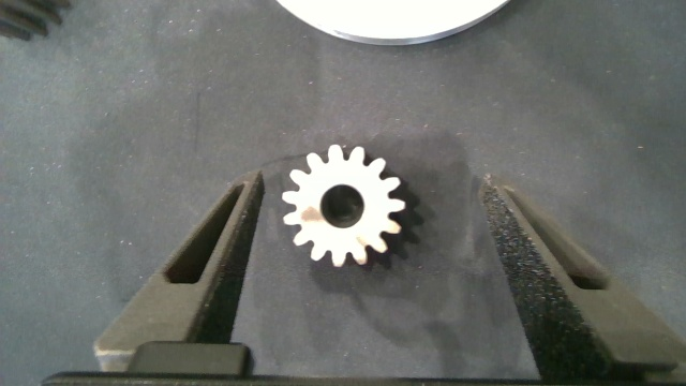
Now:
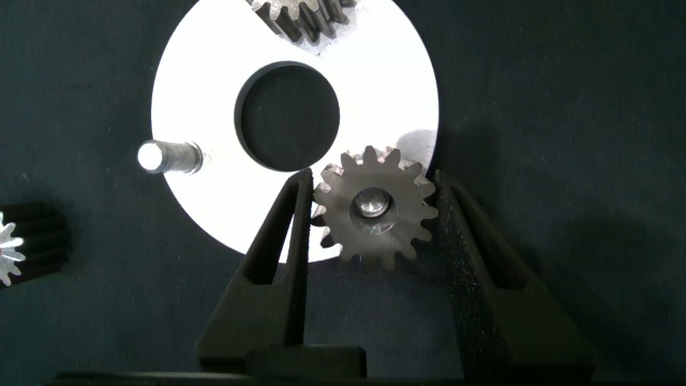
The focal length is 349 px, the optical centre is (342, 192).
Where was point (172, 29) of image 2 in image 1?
out of view
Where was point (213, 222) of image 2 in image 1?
out of view
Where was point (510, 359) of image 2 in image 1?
on the gripper
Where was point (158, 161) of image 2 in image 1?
out of view
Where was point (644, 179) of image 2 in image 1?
out of view
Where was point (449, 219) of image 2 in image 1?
on the gripper
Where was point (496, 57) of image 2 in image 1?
out of view
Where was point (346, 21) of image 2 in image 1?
out of view
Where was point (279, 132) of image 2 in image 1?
out of view
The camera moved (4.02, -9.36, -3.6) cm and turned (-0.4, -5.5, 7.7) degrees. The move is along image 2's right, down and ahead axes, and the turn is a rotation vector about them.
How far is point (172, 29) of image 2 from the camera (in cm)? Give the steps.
In image 1: out of view, so can't triangulate
Depth: about 17.1 cm
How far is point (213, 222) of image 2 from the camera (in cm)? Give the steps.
In image 1: out of view, so can't triangulate
Depth: about 16.9 cm
